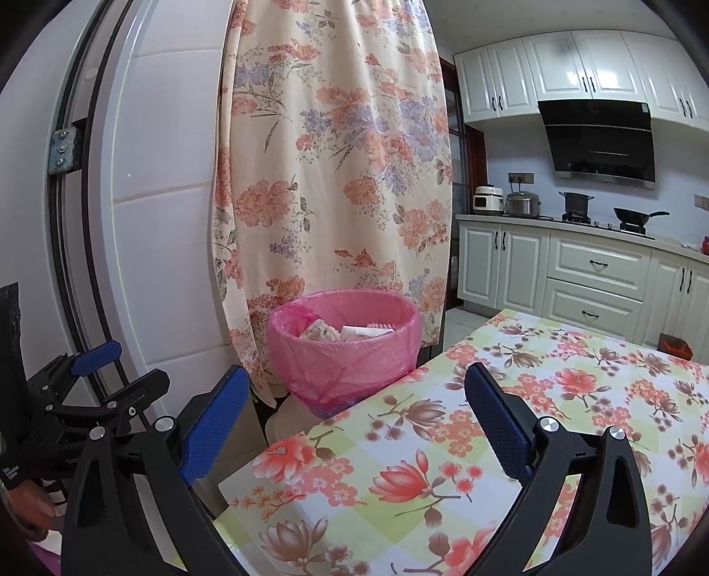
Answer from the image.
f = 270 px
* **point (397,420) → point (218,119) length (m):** 0.564
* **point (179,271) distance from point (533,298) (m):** 1.934
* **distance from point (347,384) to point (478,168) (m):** 2.499
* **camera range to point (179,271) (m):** 0.406
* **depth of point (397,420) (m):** 0.294
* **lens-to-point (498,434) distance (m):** 0.075
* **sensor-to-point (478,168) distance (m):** 2.164
